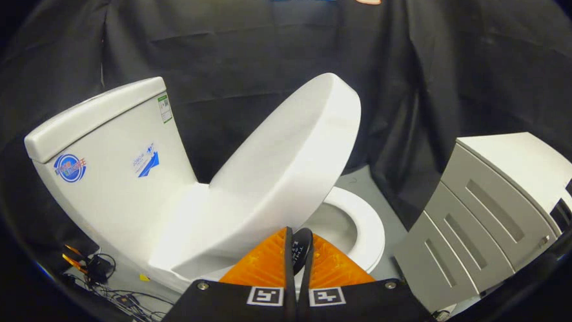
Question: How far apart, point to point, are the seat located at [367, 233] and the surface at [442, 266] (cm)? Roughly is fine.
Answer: 31

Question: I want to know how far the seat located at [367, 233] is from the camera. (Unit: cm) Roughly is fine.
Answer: 37

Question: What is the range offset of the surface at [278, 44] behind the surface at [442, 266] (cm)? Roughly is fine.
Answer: 48

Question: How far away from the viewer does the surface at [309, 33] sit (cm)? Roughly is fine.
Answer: 85

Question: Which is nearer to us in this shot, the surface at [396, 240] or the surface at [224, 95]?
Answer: surface at [396, 240]

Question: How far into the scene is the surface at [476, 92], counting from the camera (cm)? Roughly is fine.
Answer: 59

